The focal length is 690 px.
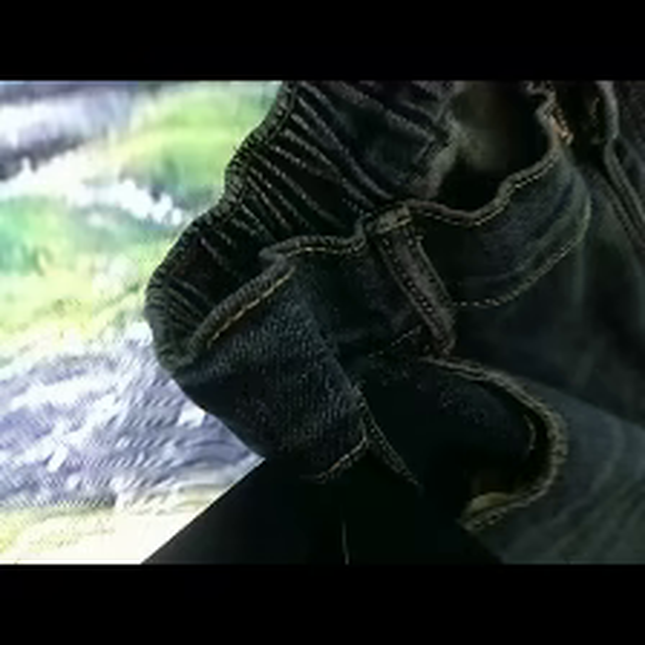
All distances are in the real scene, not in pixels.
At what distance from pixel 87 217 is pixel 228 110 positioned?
0.049m

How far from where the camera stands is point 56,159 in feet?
0.530

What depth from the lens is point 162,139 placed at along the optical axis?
0.568ft

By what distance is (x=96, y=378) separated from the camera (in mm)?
168

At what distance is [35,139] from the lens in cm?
16.0

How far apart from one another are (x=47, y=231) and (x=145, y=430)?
2.15 inches

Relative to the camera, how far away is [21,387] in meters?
0.159

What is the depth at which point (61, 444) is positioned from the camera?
16.5 centimetres

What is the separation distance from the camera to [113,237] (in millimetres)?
167

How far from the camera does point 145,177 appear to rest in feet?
0.560

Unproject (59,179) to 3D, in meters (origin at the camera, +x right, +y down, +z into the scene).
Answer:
(-0.057, -0.036, 0.162)

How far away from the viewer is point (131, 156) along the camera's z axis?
0.168 m

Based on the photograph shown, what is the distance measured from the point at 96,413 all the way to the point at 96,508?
0.078 ft

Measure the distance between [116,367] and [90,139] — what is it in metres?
0.055

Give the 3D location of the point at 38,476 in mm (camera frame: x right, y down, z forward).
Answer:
(-62, 34, 163)

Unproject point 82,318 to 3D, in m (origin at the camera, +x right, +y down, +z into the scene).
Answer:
(-0.053, -0.004, 0.165)

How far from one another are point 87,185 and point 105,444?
0.063 metres
